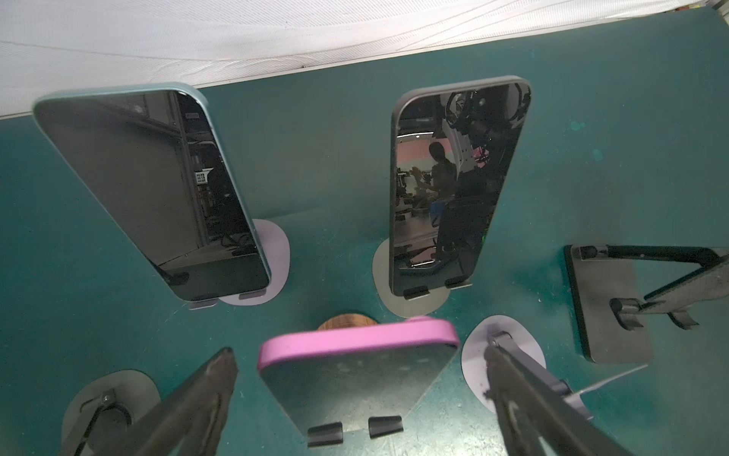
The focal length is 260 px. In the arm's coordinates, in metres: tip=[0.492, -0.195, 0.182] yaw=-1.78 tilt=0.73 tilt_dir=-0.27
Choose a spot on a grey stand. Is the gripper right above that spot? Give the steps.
Grey stand: pixel (418, 306)
Where the gripper would land: (358, 369)
Offset right in the image ≈ 0.073 m
Offset up in the image ≈ 0.013 m
Image right, in the arm's axes = (cos(yaw), sin(yaw)) = (cos(-1.78), sin(-1.78)) = (-0.208, -0.978)
Image up, in the arm's axes = (-sin(yaw), cos(yaw)) = (0.978, -0.208)
Move = offset right × image right + offset up × image up = 0.073 × (-0.208, -0.978) + 0.013 × (0.978, -0.208) = (-0.002, -0.074) m
New position = tip + move = (0.492, -0.195) + (-0.002, -0.074) = (0.490, -0.269) m
Distance to move = √((-0.002)² + (-0.074)²) = 0.074 m
Lined up (within 0.02 m)? 0.074 ≥ 0.02, so no
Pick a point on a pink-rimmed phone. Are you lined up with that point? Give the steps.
Pink-rimmed phone: pixel (347, 379)
Where the gripper would land: (358, 369)
Offset right in the image ≈ -0.004 m
Offset up in the image ≈ -0.006 m
Image right, in the arm's axes = (cos(yaw), sin(yaw)) = (cos(-1.78), sin(-1.78)) = (-0.208, -0.978)
Image up, in the arm's axes = (-sin(yaw), cos(yaw)) = (0.978, -0.208)
Move = offset right × image right + offset up × image up = -0.004 × (-0.208, -0.978) + (-0.006) × (0.978, -0.208) = (-0.005, 0.005) m
New position = tip + move = (0.492, -0.195) + (-0.005, 0.005) = (0.487, -0.190) m
Distance to move = √((-0.005)² + 0.005²) = 0.007 m
Lined up (within 0.02 m)? 0.007 < 0.02, so yes
